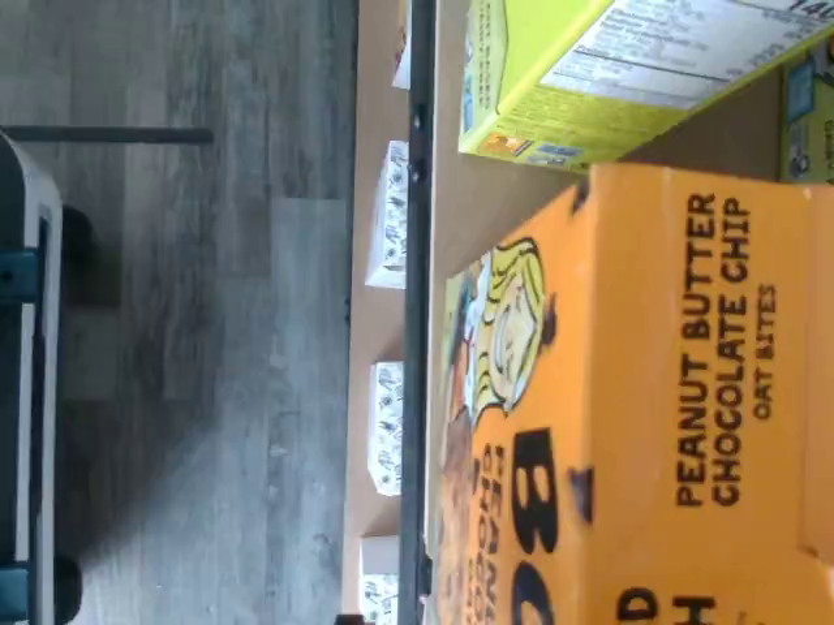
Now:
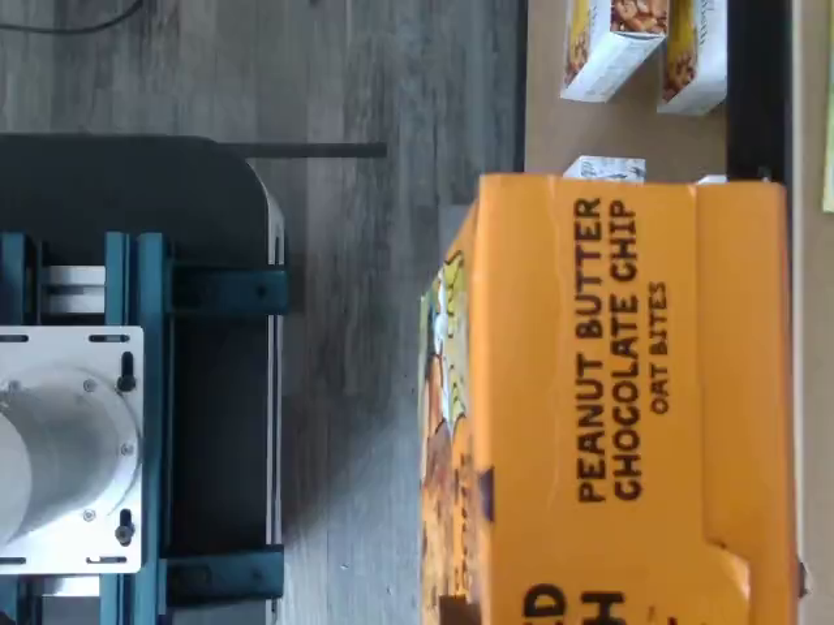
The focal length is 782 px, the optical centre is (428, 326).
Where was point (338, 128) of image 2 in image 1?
[160, 111]
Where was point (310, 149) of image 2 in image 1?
[129, 133]
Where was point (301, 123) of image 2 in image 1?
[119, 105]
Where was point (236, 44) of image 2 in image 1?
[49, 20]
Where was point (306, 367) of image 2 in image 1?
[121, 369]
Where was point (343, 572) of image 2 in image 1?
[158, 591]
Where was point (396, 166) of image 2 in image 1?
[224, 154]
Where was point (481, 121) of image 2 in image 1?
[316, 110]
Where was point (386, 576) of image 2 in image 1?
[206, 593]
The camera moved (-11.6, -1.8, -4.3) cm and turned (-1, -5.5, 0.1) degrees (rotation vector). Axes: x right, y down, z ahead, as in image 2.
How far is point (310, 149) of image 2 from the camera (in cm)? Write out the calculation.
Same point in image 1: (129, 133)
Lens distortion: small
Without the rotation = (129, 133) rotated by (1, 5.5, -0.1) degrees = (211, 125)
Shift in x = 211 − 310 = -99 px
Pixels from centre = 211 − 428 = -217 px
Depth = (focal length × move right − pixels from centre × move ahead) / shift = (782 × (-11.6) − (-217) × (-4.3)) / (-99) = (-9071.2 − 933.1) / (-99) = -10004.3 / (-99) = 101.1 cm
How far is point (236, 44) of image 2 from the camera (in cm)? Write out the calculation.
Same point in image 1: (49, 20)
Lens distortion: small
Without the rotation = (49, 20) rotated by (1, 5.5, -0.1) degrees = (135, 17)
Shift in x = 135 − 236 = -101 px
Pixels from centre = 135 − 428 = -293 px
Depth = (focal length × move right − pixels from centre × move ahead) / shift = (782 × (-11.6) − (-293) × (-4.3)) / (-101) = (-9071.2 − 1259.9) / (-101) = -10331.1 / (-101) = 102.3 cm
